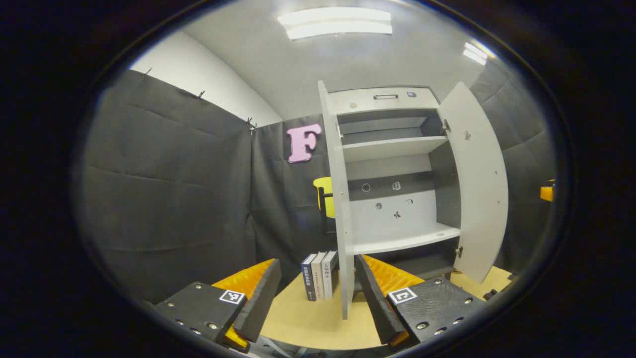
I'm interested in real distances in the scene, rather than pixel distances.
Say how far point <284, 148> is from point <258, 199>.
It's about 40.0 centimeters.
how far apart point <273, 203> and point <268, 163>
About 28.5 centimeters.
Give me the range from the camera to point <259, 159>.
Its depth is about 98.7 centimeters.
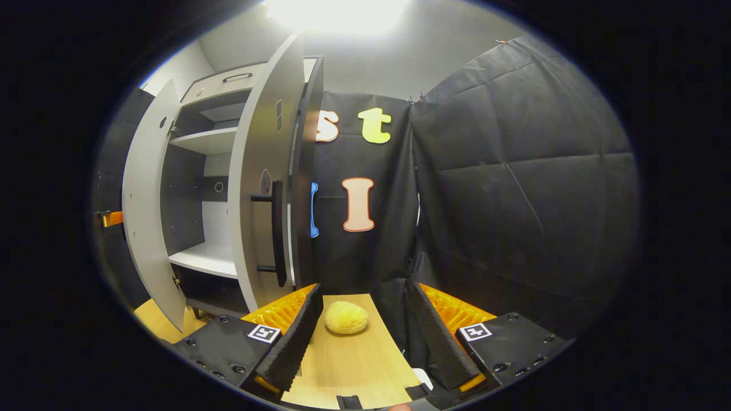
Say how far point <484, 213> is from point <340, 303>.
It's about 67.0 centimeters.
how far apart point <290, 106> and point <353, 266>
About 96.2 centimeters.
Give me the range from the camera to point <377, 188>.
Its depth is about 105.3 centimeters.
